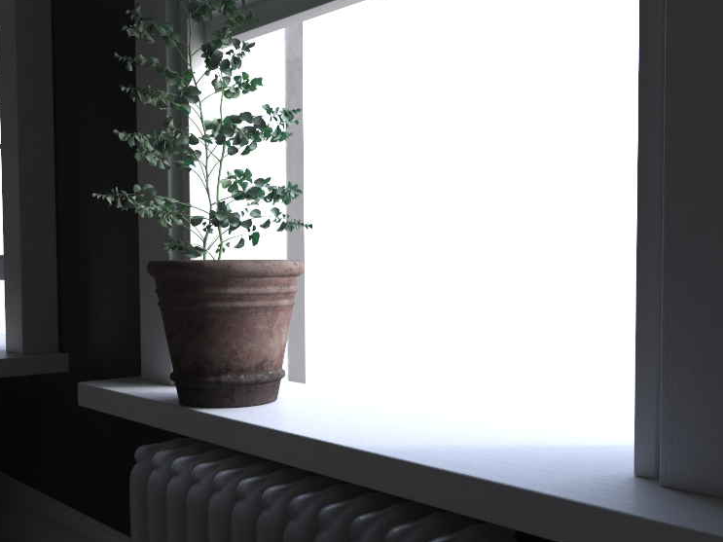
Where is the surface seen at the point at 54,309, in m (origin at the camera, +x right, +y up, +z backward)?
(-1.16, -0.15, -3.31)

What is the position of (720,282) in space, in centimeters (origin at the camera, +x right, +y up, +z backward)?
(50, -2, -119)

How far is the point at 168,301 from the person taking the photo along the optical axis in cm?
201

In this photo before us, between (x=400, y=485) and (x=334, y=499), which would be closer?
(x=400, y=485)

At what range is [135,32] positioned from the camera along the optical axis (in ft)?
6.99

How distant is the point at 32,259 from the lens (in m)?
3.26

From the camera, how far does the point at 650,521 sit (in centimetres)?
110

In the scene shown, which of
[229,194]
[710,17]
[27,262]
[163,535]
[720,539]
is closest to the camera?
[720,539]

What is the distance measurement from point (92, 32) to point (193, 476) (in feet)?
6.03

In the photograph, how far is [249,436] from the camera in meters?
1.81

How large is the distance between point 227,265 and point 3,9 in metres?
1.96

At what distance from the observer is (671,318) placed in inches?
49.2

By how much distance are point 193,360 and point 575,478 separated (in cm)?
100

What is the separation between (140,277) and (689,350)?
1702 millimetres

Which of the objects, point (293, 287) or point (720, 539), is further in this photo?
point (293, 287)

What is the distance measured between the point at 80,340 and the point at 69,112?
829 mm

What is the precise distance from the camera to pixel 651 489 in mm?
1244

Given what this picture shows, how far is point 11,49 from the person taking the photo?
128 inches

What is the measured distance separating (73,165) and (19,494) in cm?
143

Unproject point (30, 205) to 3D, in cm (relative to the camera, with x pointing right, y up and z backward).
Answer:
(-122, 24, -325)

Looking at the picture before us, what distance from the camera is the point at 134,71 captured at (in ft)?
9.26

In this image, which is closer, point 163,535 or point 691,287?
point 691,287

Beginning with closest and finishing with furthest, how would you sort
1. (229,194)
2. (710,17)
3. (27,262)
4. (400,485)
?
1. (710,17)
2. (400,485)
3. (229,194)
4. (27,262)
